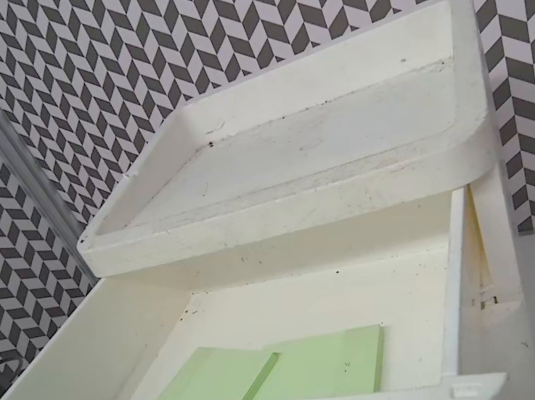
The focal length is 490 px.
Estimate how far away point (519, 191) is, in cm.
56.7
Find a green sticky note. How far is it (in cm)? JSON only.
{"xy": [324, 366], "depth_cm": 26.6}
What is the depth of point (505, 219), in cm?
25.0
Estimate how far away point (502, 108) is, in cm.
52.5
